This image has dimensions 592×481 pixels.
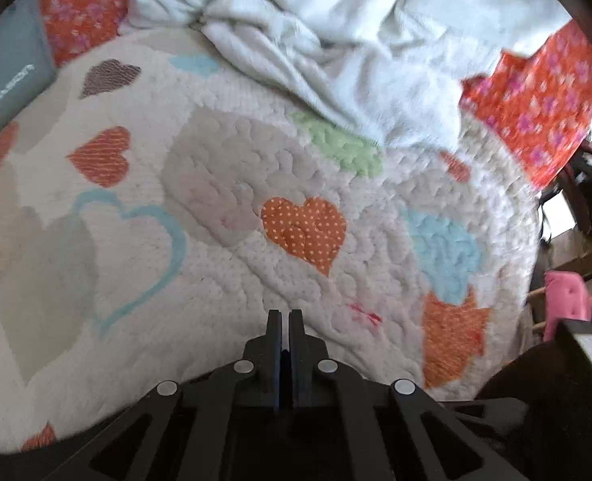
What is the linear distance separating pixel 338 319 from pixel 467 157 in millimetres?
291

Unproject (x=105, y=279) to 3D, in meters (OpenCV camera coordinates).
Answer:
(-0.116, 0.022, 0.116)

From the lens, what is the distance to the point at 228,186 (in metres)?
0.163

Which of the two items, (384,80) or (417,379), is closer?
(417,379)

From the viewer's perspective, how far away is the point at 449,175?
0.237 metres

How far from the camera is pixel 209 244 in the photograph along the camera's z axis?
0.145 meters

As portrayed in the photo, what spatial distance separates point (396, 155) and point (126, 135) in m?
0.246

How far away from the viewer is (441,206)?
21.4cm

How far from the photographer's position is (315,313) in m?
0.147

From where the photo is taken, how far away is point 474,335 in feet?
0.558

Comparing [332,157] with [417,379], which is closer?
[417,379]

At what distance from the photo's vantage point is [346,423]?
2.04 inches

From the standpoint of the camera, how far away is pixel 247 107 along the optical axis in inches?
7.73

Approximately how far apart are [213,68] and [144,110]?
0.092m

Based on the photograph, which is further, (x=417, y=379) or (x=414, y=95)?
(x=414, y=95)

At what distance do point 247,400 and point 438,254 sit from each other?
19.1 cm

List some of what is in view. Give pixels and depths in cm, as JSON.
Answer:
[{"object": "white blanket", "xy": [346, 53], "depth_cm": 19.0}, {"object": "orange heart", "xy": [306, 230], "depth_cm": 16.6}]

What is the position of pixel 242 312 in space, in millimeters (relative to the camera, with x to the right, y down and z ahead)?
(-30, 41, 135)
